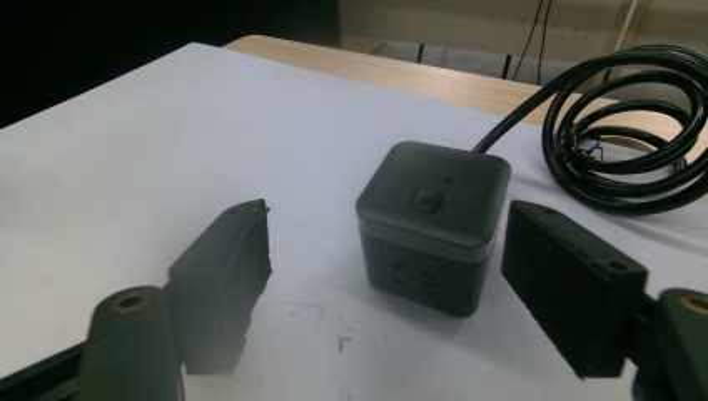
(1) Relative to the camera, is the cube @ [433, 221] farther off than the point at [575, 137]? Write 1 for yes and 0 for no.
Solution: 0
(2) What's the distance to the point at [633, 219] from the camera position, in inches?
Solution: Close to 8.1 in.
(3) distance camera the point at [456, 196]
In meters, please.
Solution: The point at [456, 196] sits about 0.157 m away.
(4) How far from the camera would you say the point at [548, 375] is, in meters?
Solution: 0.152 m or so.
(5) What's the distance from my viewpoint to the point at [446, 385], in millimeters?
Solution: I'd say 155 mm.
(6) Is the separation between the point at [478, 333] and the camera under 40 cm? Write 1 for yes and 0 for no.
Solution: 1
